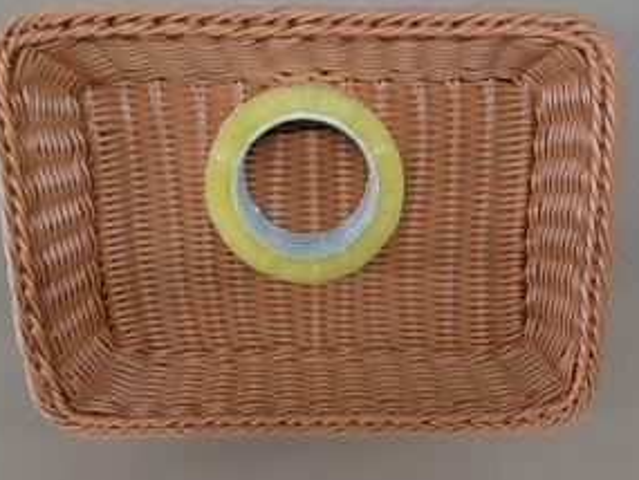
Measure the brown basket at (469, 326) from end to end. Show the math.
Physical span ≈ 34.3 cm
Edges: (3, 220), (610, 220)
Apparent span = 610 - 3 = 607 px
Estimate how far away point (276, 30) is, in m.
0.462
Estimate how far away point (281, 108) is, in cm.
47.3
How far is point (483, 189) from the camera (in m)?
0.546
